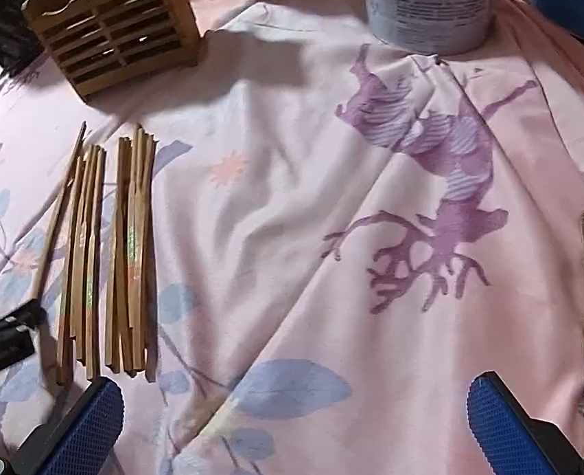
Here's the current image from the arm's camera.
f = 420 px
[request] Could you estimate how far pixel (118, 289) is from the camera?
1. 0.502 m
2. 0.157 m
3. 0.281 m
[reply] 3
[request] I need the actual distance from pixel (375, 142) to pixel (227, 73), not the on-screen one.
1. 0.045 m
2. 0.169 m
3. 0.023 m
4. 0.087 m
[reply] 2
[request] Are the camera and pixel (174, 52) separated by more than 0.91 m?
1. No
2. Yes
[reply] 1
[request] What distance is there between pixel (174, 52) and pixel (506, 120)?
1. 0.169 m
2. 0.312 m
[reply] 2
